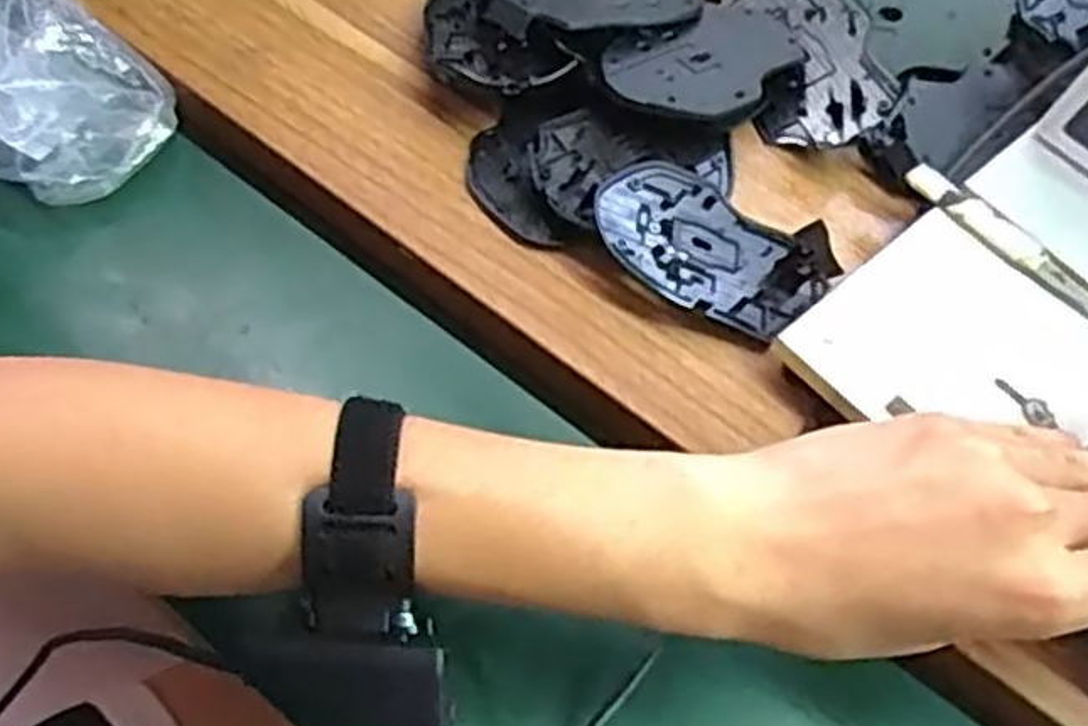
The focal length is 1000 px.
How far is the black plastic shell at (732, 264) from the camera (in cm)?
45.2
